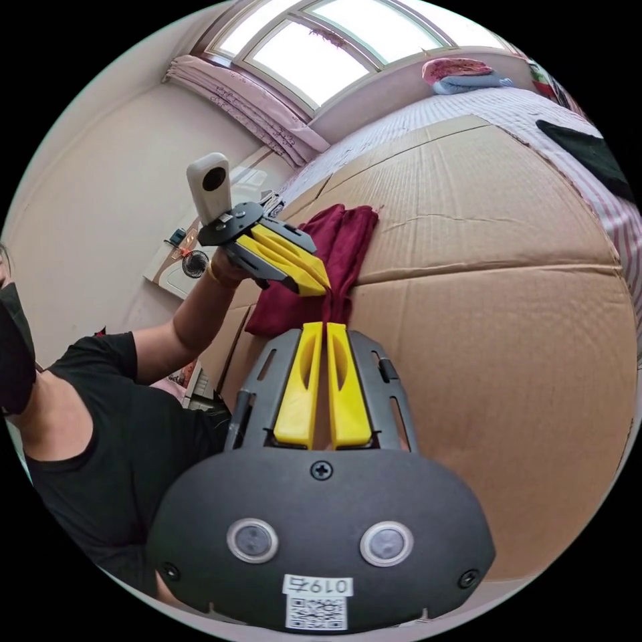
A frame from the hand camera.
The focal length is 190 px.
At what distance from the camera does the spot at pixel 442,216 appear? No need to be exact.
Approximately 24 centimetres.
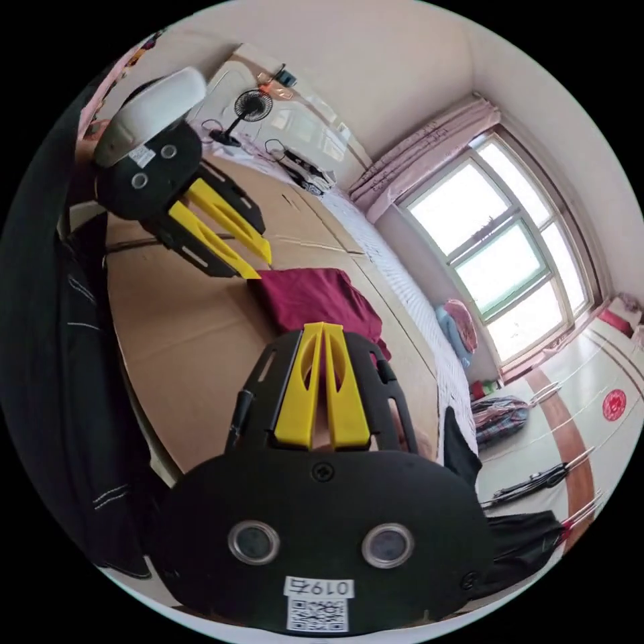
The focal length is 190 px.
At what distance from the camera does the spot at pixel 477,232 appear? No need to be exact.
Approximately 234 centimetres.
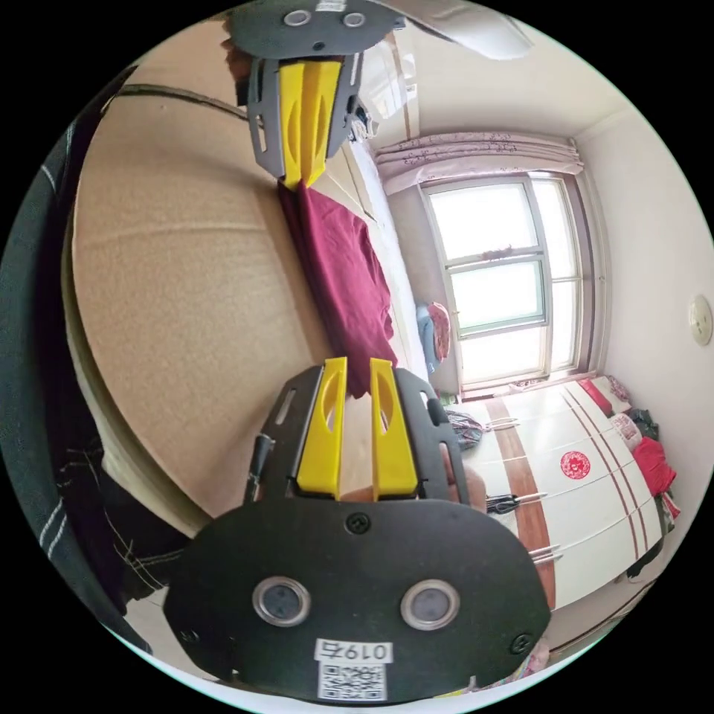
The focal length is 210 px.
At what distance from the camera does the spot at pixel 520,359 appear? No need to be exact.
Approximately 334 centimetres.
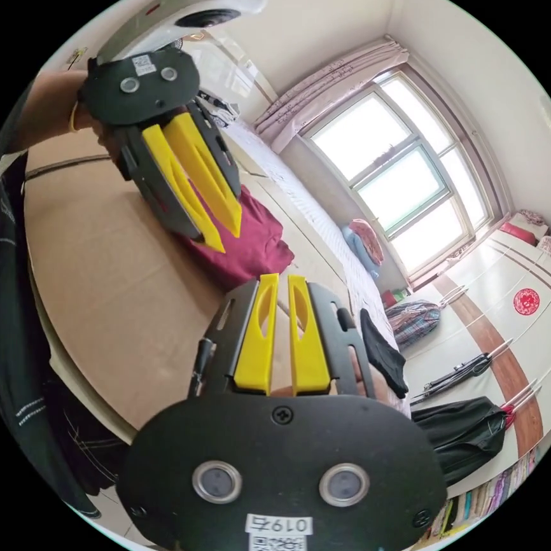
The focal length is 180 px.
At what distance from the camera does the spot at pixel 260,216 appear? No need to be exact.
Approximately 51 centimetres.
